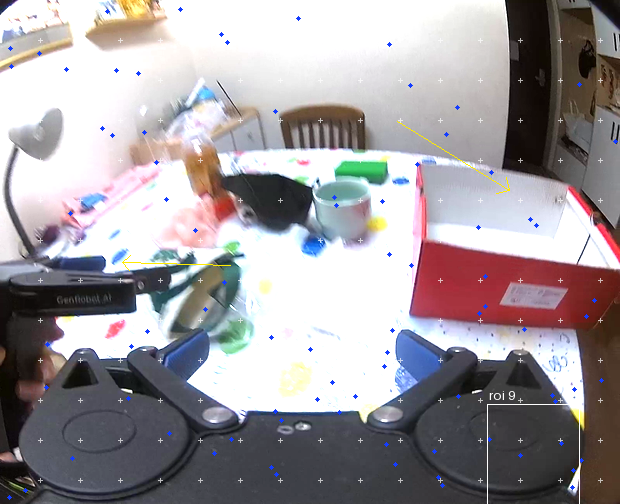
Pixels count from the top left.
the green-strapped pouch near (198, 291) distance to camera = 315 millimetres
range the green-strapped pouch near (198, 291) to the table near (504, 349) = 347 millimetres
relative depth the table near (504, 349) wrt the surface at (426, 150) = -970 millimetres
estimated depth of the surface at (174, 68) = 1079 millimetres
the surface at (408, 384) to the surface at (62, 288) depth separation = 122 millimetres
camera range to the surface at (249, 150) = 1302 millimetres
